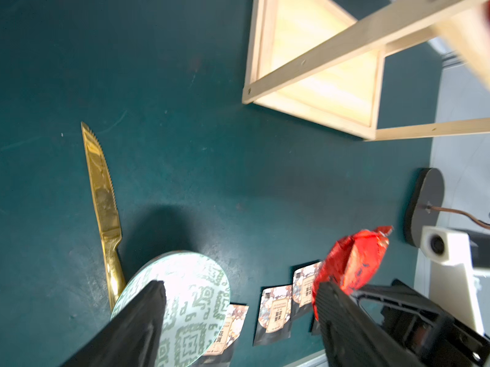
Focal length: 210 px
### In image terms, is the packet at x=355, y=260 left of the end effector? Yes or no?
no

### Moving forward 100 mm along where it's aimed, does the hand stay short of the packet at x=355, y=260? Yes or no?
no

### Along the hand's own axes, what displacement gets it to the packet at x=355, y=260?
right by 96 mm, down by 50 mm, forward by 64 mm

